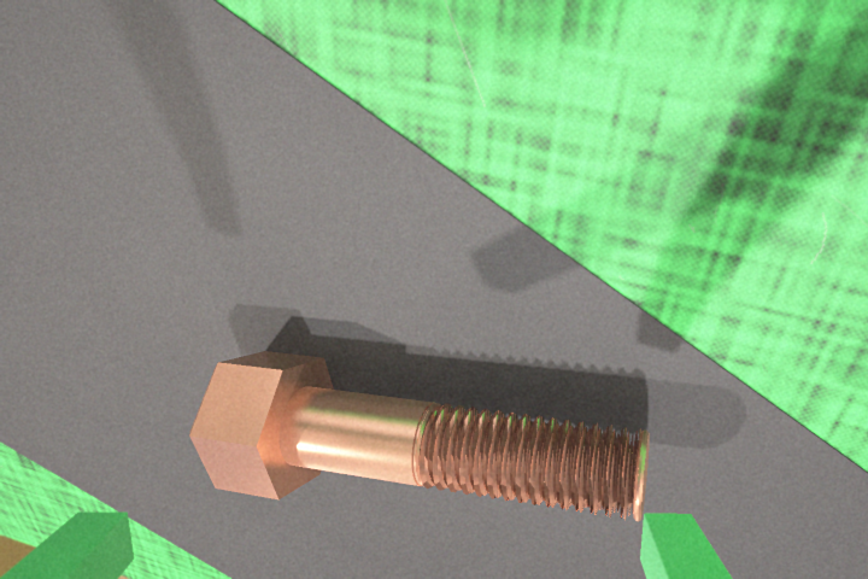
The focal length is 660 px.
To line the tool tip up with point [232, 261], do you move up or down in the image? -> Up
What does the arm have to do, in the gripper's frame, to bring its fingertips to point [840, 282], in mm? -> 83 millimetres to the right / 40 millimetres up / 18 millimetres forward
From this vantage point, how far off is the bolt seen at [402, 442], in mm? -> 147 millimetres
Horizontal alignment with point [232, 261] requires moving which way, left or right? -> Left
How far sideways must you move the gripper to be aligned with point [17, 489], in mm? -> 172 millimetres to the left
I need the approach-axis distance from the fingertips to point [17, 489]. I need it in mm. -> 138 millimetres
